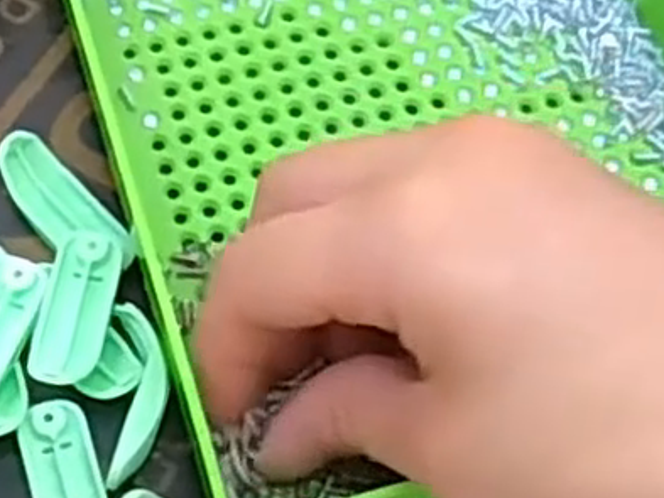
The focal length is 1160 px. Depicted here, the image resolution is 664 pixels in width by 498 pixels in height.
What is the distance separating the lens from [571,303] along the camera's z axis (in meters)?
0.185

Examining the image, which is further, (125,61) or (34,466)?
(125,61)

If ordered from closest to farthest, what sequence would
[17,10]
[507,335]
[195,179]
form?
[507,335] < [195,179] < [17,10]

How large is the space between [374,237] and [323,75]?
109 millimetres

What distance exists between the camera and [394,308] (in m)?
0.191

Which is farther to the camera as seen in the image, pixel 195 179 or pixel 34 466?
pixel 195 179

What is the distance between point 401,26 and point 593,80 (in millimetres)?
50

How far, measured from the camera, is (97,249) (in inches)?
10.32

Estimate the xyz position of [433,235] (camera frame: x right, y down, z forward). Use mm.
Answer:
(16, -2, 189)

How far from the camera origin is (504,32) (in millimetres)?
303

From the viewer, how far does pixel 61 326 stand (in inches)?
10.00

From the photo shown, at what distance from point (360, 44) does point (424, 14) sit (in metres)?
0.020

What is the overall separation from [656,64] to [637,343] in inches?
5.33

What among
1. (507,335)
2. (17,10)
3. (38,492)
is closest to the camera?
(507,335)

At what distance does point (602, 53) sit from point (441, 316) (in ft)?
0.447

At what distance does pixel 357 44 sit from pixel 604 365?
139mm

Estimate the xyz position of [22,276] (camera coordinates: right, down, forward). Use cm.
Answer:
(-7.0, 0.6, 25.8)

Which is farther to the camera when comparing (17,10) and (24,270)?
(17,10)

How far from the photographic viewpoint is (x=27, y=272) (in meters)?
0.258

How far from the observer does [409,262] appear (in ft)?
0.618

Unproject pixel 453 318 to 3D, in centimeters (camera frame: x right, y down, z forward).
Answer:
(1.9, 1.1, 18.9)

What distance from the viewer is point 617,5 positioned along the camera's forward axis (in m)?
0.306

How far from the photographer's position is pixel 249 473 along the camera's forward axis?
23.6 centimetres
